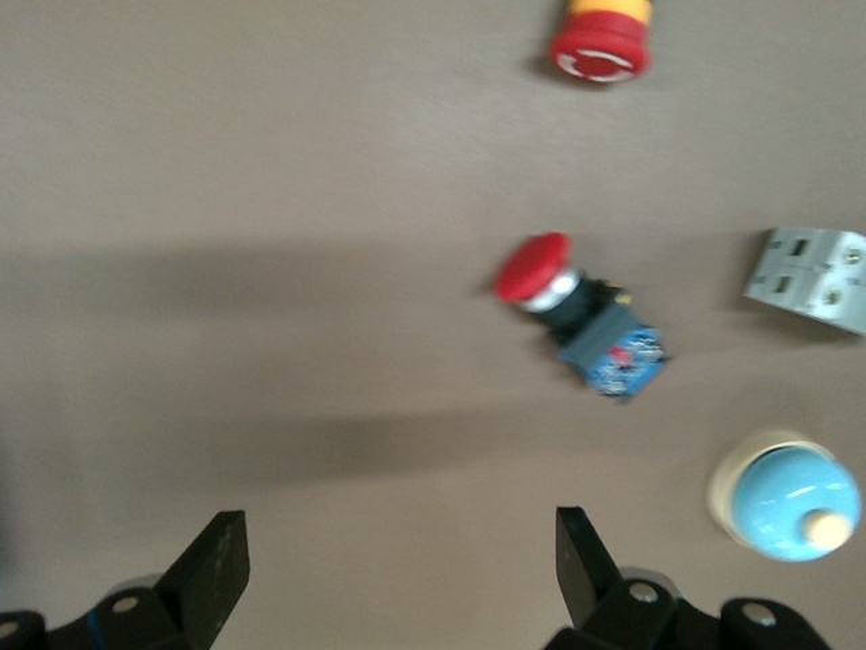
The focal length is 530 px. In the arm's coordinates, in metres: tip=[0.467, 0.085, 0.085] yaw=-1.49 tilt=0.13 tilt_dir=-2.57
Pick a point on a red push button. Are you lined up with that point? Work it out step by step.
Red push button: at (582, 312)
Going straight down, the gripper lands at: (399, 407)
Offset right in the image ~ 0.079 m
Offset up in the image ~ 0.050 m
Image right, in the arm's axes = (cos(yaw), sin(yaw)) = (cos(-1.49), sin(-1.49)) = (0.081, -0.997)
Image up, in the arm's axes = (-sin(yaw), cos(yaw)) = (0.997, 0.081)
Move = offset right * image right + offset up * image up = 0.079 * (0.081, -0.997) + 0.050 * (0.997, 0.081) = (0.056, -0.075) m
New position = tip + move = (0.467, 0.085) + (0.056, -0.075) = (0.523, 0.010) m
Length of the move = sqrt(0.056**2 + (-0.075)**2) = 0.094 m
Lined up (within 0.02 m)? 0.094 >= 0.02, so no
